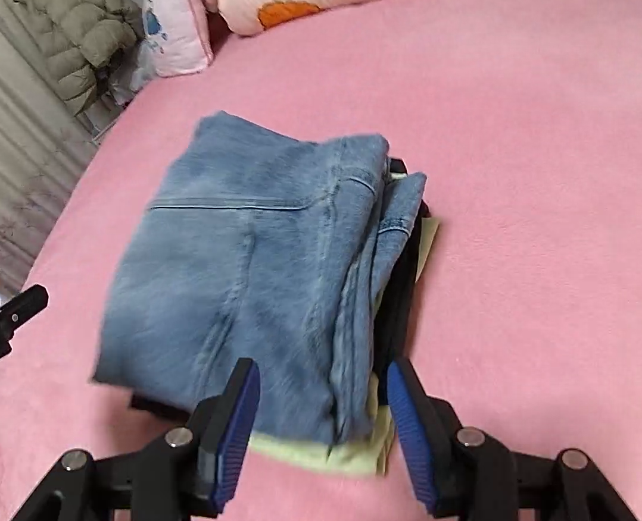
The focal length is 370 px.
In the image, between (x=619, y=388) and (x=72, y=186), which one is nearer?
(x=619, y=388)

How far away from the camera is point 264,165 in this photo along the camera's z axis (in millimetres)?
338

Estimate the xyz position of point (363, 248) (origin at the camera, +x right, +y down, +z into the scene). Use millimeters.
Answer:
(30, -8, 258)

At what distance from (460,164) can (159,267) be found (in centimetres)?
31.8

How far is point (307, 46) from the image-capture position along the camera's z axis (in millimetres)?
706

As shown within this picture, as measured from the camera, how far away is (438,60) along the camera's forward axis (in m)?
0.492

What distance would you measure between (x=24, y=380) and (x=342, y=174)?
2.238 ft

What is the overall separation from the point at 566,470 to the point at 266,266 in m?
0.249

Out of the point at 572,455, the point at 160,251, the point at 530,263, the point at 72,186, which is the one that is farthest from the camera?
the point at 72,186

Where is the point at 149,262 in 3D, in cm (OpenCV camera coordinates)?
(-15.9, 0.1, 31.2)

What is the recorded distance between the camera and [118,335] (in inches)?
11.02

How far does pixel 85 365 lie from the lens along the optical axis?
42.9 centimetres

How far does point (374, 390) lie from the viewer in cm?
23.1

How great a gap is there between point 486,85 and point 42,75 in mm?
2012

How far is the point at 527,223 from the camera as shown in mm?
291

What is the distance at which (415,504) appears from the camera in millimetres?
205

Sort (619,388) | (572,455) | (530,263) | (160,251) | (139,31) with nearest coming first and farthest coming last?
1. (572,455)
2. (619,388)
3. (530,263)
4. (160,251)
5. (139,31)

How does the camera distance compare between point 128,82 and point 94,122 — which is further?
point 94,122

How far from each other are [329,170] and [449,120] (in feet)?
0.691

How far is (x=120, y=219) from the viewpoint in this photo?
2.000 ft

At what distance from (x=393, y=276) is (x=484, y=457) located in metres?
0.218

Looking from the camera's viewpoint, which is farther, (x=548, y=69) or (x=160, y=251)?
(x=548, y=69)

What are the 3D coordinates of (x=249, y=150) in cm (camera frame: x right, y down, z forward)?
(-7.1, -11.0, 35.0)
